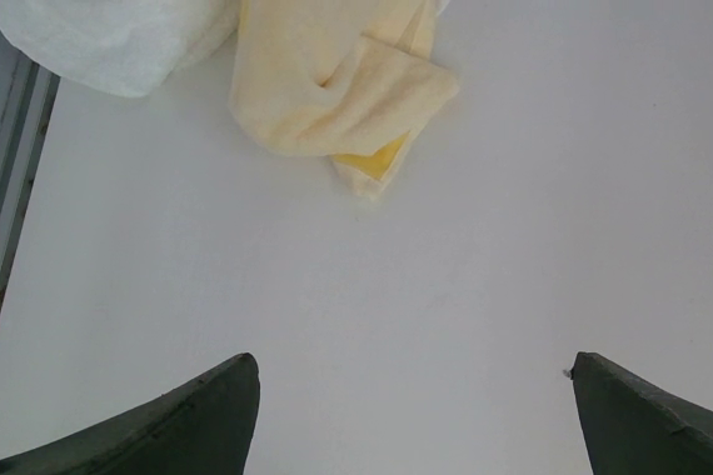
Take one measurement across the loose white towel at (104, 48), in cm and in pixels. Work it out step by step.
Actual size ≈ 13.5 cm
Edge pixels: (16, 48), (217, 48)
Apparent size = 217 - 16 = 201 px
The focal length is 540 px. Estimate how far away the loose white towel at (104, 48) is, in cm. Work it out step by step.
Distance from the camera = focal length × actual size / apparent size = 540 × 13.5 / 201 = 36.3 cm
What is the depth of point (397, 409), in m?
0.377
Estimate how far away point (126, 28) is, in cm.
37.0
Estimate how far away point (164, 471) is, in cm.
9.5
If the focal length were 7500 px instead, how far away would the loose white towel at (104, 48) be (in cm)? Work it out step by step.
Distance from the camera = focal length × actual size / apparent size = 7500 × 13.5 / 201 = 503.7 cm
